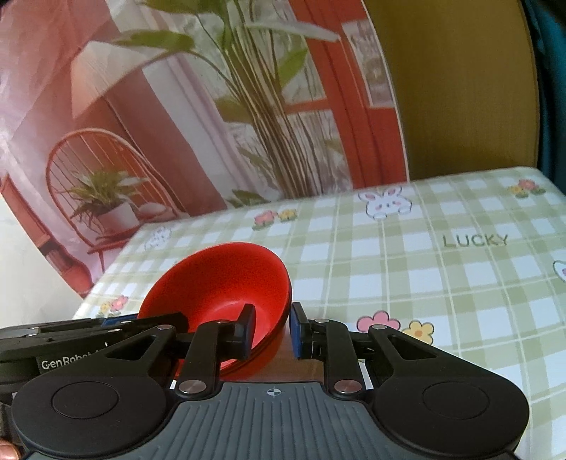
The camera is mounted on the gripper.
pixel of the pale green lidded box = no pale green lidded box in this image
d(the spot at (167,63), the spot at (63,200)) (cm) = 55.1
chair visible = YES
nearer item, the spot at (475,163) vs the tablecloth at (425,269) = tablecloth at (425,269)
